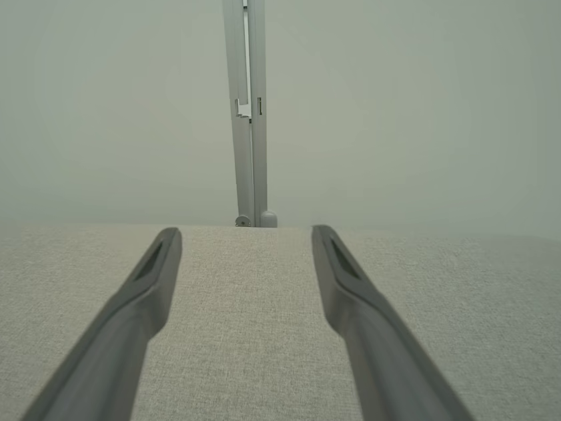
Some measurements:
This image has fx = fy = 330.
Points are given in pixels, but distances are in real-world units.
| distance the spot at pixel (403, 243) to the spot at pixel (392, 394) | 39cm |
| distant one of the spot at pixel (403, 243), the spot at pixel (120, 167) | The spot at pixel (120, 167) |
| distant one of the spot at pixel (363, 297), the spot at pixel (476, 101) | The spot at pixel (476, 101) |
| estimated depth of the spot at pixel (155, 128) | 69cm |
